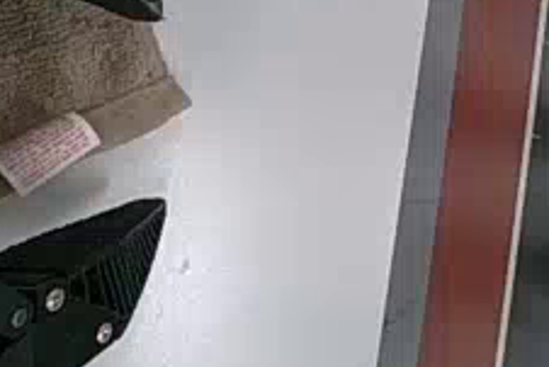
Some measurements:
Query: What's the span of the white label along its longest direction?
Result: Measured along its longest side, the white label is about 3.2 cm.
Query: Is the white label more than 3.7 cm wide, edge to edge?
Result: No.
